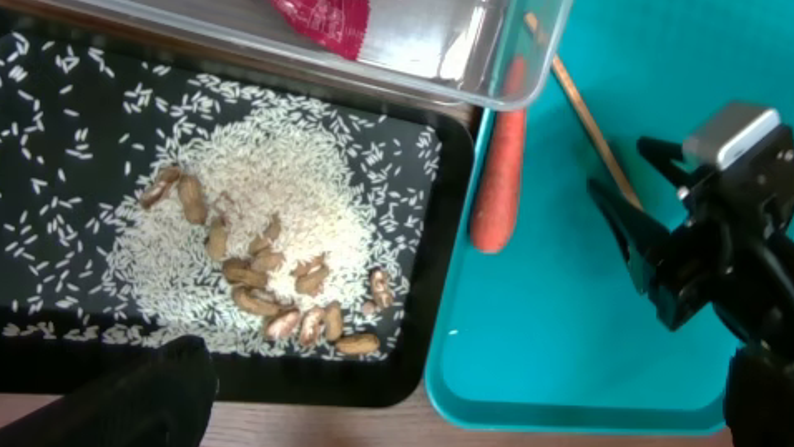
[INFO] left or right from the fingertips to the orange carrot: right
[INFO] the teal tray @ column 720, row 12 side-to-side offset from the gripper axis (cm; positive means left): -19.0
[INFO] lateral gap from the fingertips to the chopstick (cm; positive means left): -10.6
